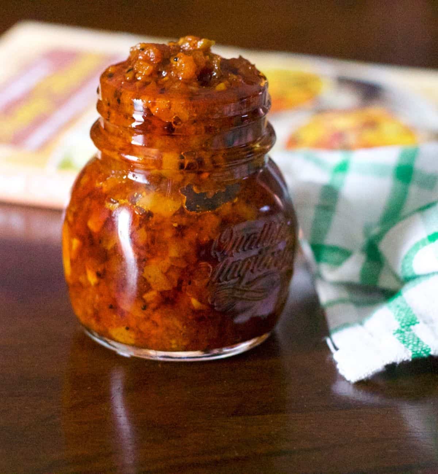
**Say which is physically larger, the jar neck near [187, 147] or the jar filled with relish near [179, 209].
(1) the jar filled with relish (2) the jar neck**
1

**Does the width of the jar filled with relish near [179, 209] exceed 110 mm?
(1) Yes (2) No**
2

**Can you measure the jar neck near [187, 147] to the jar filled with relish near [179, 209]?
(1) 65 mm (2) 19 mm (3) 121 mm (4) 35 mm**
2

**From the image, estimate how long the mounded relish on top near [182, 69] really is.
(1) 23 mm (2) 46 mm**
2

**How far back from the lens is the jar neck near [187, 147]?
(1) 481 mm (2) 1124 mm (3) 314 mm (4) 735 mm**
3

